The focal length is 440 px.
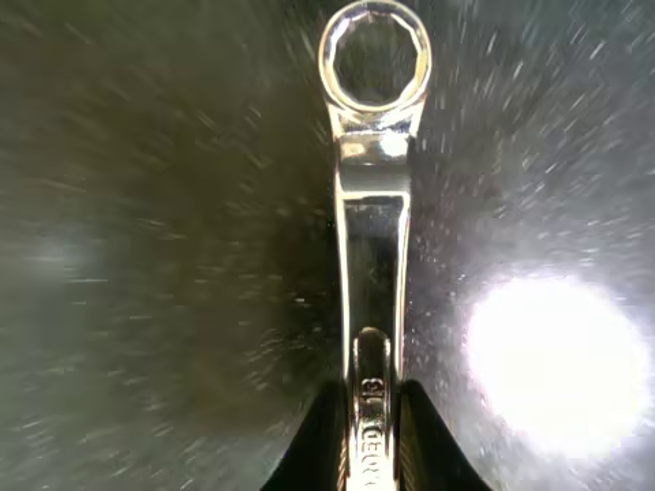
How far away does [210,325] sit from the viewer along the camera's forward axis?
12.6cm

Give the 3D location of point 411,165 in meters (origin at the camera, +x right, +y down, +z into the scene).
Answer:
(0.022, -0.021, 0.113)

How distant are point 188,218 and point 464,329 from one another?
0.081m

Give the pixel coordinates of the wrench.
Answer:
(373, 246)

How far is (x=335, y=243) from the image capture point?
0.395 feet

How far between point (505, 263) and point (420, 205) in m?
0.028

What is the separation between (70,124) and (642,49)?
0.152 meters

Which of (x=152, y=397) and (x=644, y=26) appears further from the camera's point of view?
(x=152, y=397)

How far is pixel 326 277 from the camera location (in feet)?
0.399

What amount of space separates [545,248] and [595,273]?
1.5 centimetres

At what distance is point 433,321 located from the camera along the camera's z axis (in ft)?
0.392

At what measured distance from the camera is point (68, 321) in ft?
0.428

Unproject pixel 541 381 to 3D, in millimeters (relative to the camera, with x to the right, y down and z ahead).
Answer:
(59, 38, 118)

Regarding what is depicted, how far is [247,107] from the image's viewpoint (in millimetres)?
119

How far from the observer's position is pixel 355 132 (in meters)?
0.113

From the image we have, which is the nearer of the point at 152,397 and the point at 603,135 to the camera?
the point at 603,135

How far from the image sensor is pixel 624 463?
0.118 m

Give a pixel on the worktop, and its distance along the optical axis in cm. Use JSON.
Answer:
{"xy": [96, 273], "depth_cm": 12.8}
